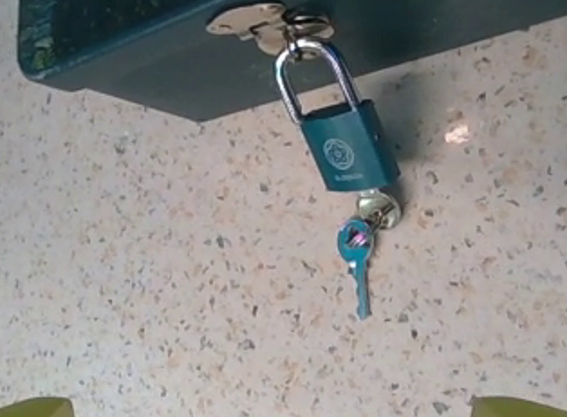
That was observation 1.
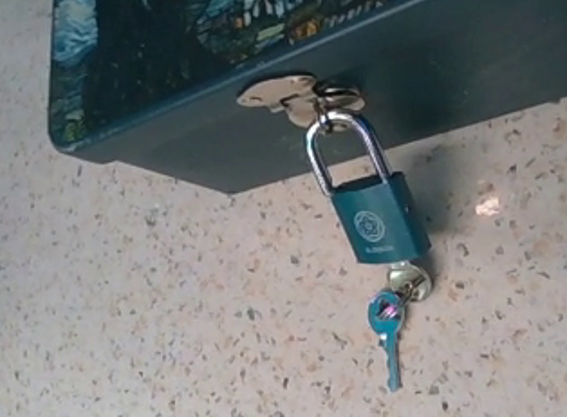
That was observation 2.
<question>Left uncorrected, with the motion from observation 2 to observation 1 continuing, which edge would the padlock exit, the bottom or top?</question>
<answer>top</answer>
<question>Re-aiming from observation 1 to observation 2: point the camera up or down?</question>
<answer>up</answer>
